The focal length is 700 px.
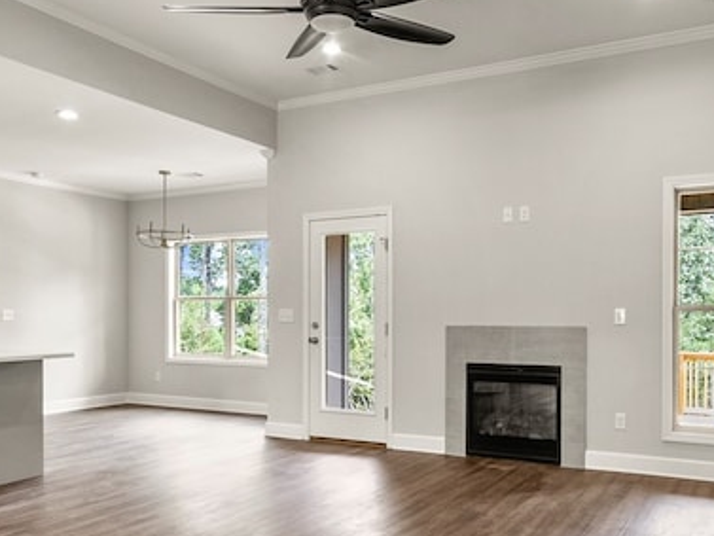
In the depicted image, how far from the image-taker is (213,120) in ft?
19.7

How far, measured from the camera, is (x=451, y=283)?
586cm

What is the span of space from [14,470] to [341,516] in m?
2.56

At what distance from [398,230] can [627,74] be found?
7.20ft

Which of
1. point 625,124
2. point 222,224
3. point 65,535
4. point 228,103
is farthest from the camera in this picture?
point 222,224

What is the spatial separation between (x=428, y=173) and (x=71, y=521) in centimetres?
378

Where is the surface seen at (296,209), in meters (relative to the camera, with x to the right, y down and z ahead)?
(-0.57, -0.55, 6.66)

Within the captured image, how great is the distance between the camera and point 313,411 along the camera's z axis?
21.2ft

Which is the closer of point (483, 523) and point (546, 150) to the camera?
point (483, 523)

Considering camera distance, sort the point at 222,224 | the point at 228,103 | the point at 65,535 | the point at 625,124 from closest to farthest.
the point at 65,535
the point at 625,124
the point at 228,103
the point at 222,224

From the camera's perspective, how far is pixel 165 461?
5.66 m

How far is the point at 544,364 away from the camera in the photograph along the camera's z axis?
17.8ft

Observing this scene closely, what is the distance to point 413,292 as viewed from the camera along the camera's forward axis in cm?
603

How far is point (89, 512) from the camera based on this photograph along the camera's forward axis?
4190mm

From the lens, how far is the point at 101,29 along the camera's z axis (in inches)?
195

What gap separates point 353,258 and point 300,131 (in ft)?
4.40

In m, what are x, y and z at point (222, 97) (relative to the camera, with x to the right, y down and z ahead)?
(-1.16, -1.48, 6.12)

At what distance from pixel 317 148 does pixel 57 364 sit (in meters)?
4.58

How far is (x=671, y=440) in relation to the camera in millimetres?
4918

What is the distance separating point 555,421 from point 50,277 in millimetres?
6430

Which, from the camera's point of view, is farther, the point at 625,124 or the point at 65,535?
the point at 625,124

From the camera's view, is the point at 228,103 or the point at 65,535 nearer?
the point at 65,535

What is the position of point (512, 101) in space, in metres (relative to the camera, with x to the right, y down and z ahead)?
(1.26, -1.35, 5.66)
